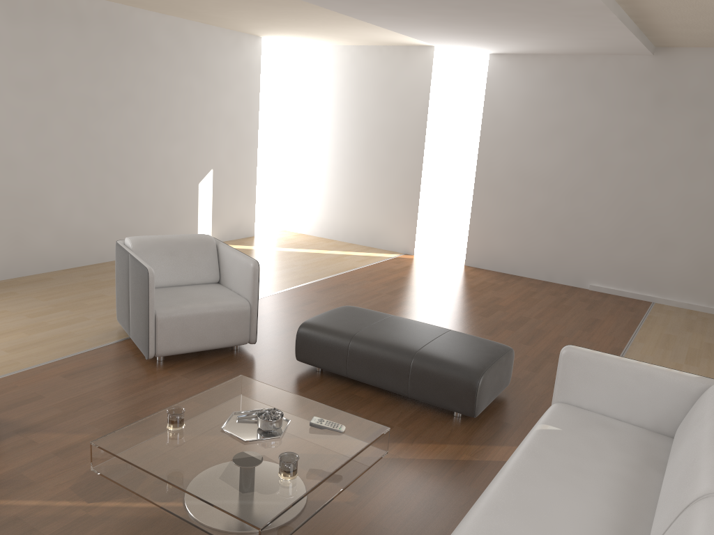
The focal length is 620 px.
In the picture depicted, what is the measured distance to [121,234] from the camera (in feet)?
21.7

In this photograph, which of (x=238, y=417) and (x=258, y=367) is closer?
(x=238, y=417)

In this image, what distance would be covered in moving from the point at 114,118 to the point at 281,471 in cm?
505

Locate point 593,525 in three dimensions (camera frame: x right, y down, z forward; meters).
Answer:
(0.80, 0.87, 2.09)

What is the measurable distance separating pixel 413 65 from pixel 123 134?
352 cm

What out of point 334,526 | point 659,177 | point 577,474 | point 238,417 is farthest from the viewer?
point 659,177

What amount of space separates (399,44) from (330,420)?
19.5 ft

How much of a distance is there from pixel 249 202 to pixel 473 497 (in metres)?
6.09

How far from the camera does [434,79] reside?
25.0ft

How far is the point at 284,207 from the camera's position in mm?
9029

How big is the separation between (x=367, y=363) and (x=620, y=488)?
1.75m

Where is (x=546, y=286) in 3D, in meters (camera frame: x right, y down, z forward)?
(2.12, 0.21, 6.93)

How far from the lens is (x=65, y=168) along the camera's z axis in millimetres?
5932

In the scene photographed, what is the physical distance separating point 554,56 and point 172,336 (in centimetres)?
513

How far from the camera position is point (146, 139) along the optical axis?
6.67 m

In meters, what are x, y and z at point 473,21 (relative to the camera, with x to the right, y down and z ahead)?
(0.96, -2.03, 5.11)

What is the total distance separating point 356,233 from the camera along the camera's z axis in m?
8.45

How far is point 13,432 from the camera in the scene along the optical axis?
3094mm

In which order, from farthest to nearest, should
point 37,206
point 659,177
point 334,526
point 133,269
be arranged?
1. point 659,177
2. point 37,206
3. point 133,269
4. point 334,526

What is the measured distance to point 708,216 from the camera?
245 inches

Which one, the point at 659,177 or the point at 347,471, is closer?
the point at 347,471

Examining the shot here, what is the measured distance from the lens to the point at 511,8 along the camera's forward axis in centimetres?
444

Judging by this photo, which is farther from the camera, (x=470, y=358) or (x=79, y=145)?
(x=79, y=145)
